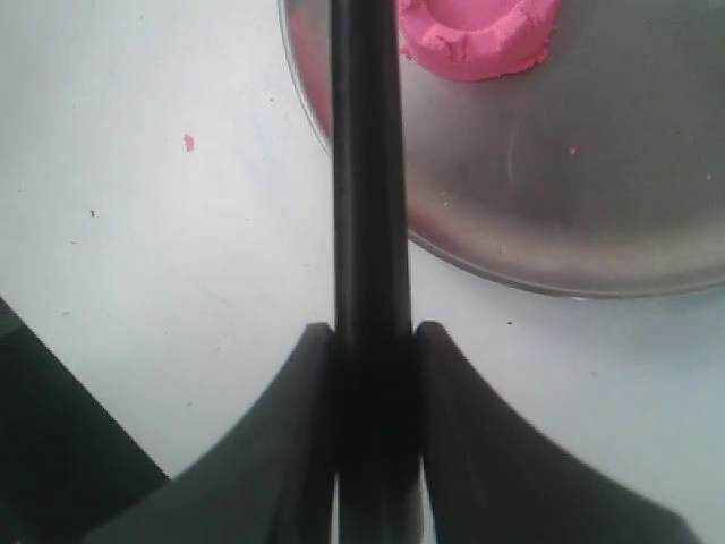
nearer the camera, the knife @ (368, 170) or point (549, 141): the knife @ (368, 170)
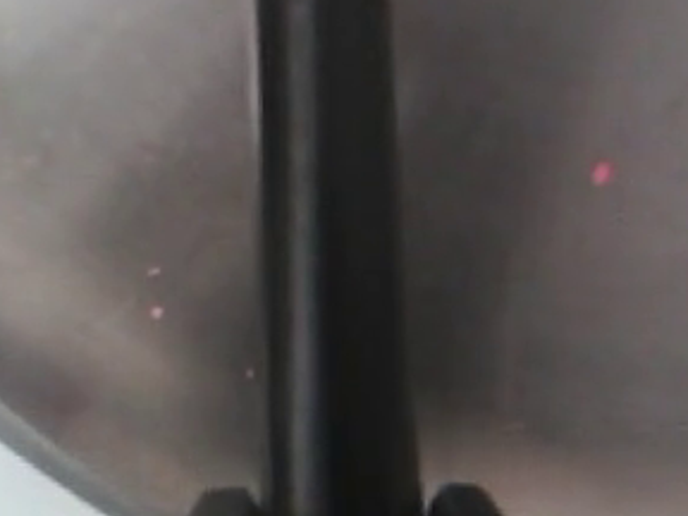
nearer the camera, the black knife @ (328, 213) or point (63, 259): the black knife @ (328, 213)
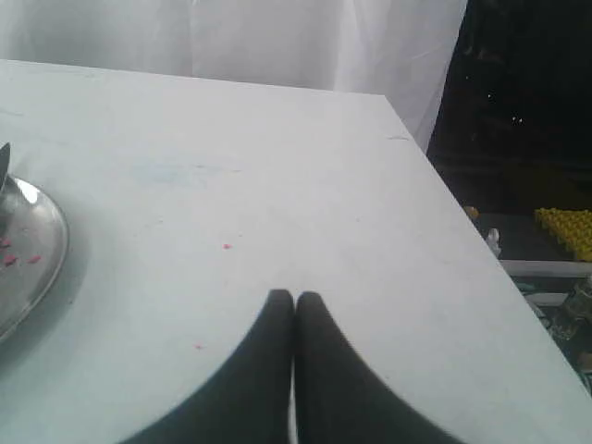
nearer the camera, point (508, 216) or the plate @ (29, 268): the plate @ (29, 268)
